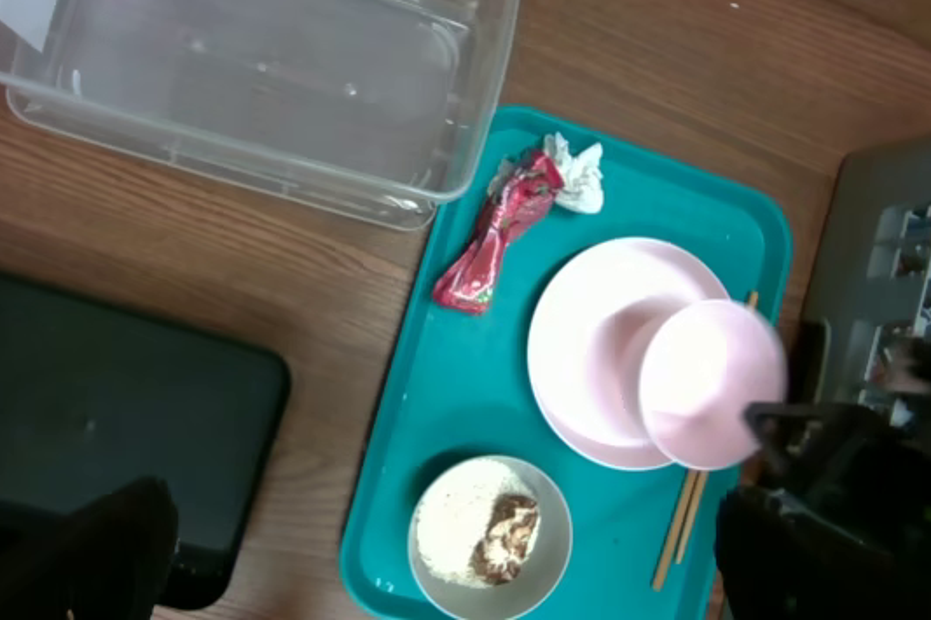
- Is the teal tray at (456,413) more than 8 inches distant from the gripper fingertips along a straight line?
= yes
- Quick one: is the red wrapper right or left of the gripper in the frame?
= right
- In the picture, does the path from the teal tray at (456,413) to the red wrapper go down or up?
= up
